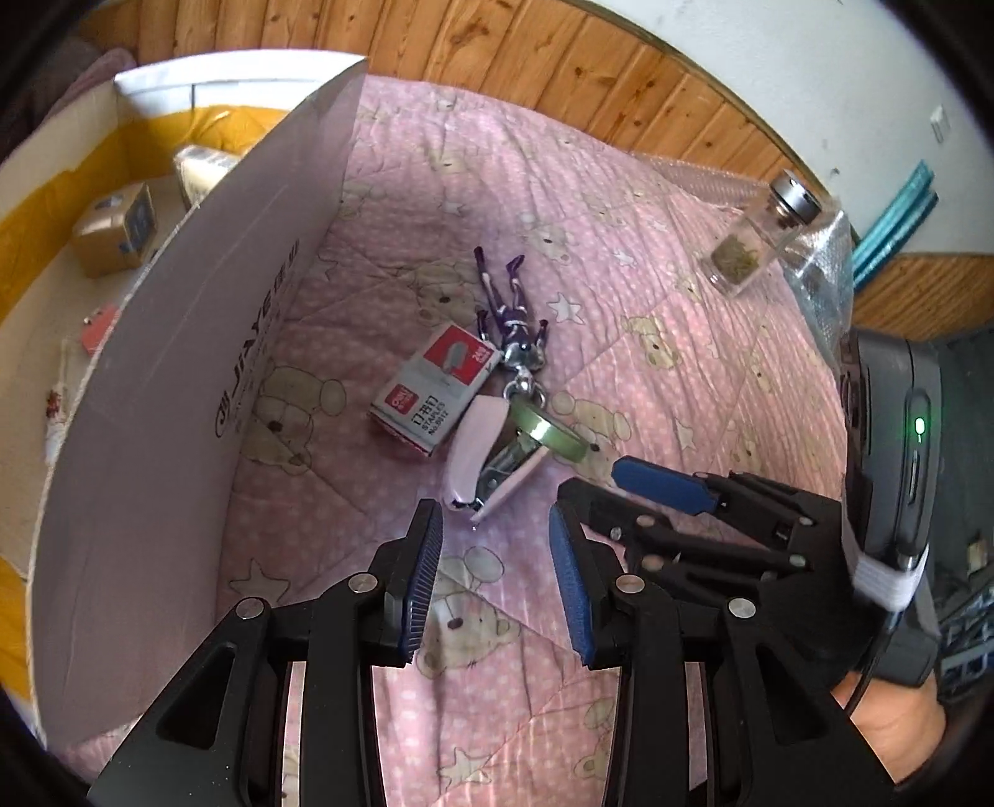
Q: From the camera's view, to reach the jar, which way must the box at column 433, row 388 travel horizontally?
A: right
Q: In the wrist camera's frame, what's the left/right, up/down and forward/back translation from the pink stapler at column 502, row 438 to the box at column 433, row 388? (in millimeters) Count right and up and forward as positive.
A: (-33, 24, 2)
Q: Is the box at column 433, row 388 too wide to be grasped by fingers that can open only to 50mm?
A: Nope.
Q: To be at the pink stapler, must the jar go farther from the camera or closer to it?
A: closer
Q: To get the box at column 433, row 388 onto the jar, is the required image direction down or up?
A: up
